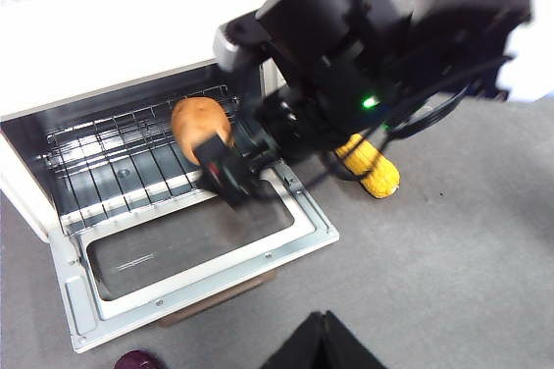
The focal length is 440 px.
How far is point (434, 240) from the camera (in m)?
0.564
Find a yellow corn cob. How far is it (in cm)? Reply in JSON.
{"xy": [382, 182], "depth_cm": 57.2}
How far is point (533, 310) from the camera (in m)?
0.512
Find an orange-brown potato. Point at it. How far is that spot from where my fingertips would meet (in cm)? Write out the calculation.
Where the fingertips would meet: at (324, 343), depth ≈ 12.3 cm
Orange-brown potato: at (199, 118), depth ≈ 47.6 cm
Ahead = object depth − fingertip depth = 47.6 − 12.3 = 35.3 cm
Right of the fingertips ≈ -13.1 cm
Down from the fingertips ≈ -15.5 cm
Straight-line distance = √(ahead² + right² + down²) = √(35.3² + (-13.1)² + (-15.5)²) = 40.7 cm
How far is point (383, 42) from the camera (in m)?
0.288
